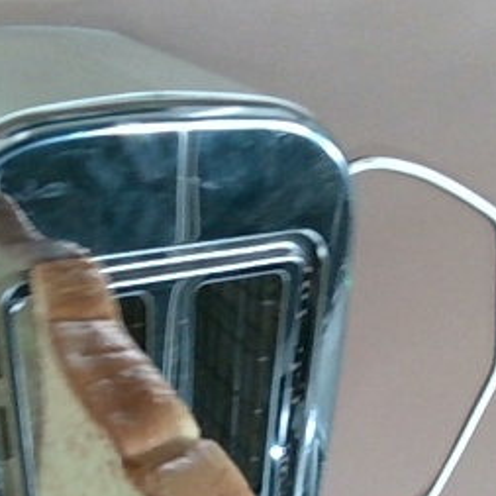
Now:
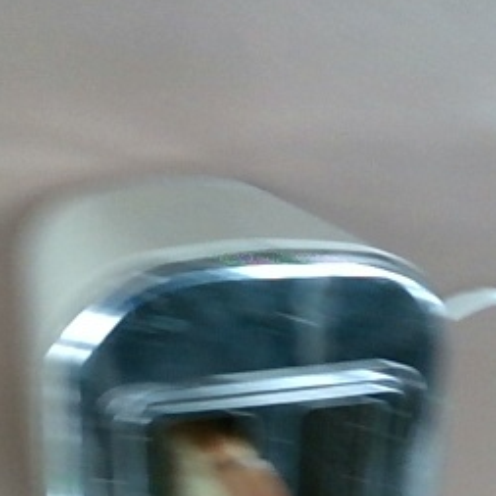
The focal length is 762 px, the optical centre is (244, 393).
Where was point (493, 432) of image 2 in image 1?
[375, 303]
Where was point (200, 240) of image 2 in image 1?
[80, 91]
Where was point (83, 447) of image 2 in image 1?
out of view
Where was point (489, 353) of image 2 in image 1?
[371, 223]
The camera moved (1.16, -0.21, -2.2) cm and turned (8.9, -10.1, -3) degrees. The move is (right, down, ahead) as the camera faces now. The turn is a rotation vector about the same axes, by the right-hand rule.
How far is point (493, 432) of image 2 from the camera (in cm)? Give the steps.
In image 1: (375, 303)
Lens distortion: small
With the camera's turn undone = (375, 303) rotated by (-8.9, 10.1, 3) degrees = (520, 431)
Shift in x = 520 - 493 = 27 px
Pixels from centre = 520 - 244 = 276 px
Depth = (focal length * move right - pixels from centre * move ahead) / shift = (762 * 1.16 - 276 * (-2.2)) / 27 = (883.92 - (-607.2)) / 27 = 1491.12 / 27 = 55.2 cm
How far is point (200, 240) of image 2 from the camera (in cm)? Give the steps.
In image 1: (80, 91)
Lens distortion: small
With the camera's turn undone = (80, 91) rotated by (-8.9, 10.1, 3) degrees = (233, 222)
Shift in x = 233 - 200 = 33 px
Pixels from centre = 233 - 244 = -11 px
Depth = (focal length * move right - pixels from centre * move ahead) / shift = (762 * 1.16 - (-11) * (-2.2)) / 33 = (883.92 - 24.2) / 33 = 859.72 / 33 = 26.1 cm
